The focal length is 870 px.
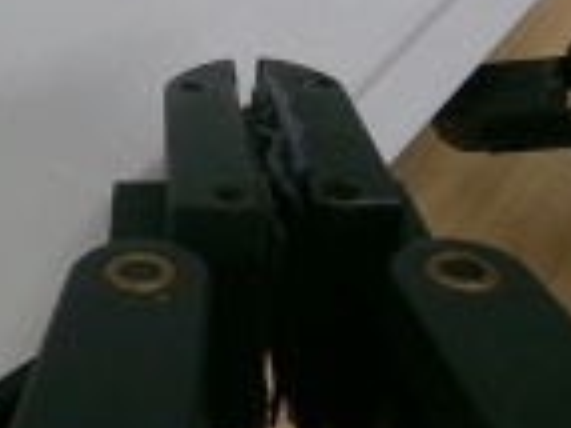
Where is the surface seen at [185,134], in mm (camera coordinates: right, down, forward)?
(-11, -8, 90)

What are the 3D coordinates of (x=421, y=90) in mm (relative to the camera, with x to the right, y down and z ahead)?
(18, -17, 118)

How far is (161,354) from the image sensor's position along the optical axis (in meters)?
0.063

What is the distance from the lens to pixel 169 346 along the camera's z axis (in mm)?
64

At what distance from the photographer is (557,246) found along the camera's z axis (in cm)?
34.4

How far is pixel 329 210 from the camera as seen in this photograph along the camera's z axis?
79 millimetres

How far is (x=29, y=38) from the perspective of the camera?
0.395ft

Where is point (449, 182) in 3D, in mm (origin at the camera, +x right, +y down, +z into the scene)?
(59, -13, 334)

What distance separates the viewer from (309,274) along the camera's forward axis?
0.081 metres

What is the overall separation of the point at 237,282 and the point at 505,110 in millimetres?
196

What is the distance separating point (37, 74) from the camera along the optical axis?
0.120 metres

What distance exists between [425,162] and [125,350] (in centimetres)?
27.9

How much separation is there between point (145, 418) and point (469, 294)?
1.14 inches

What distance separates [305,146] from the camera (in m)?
0.087

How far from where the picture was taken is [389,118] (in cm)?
11.4
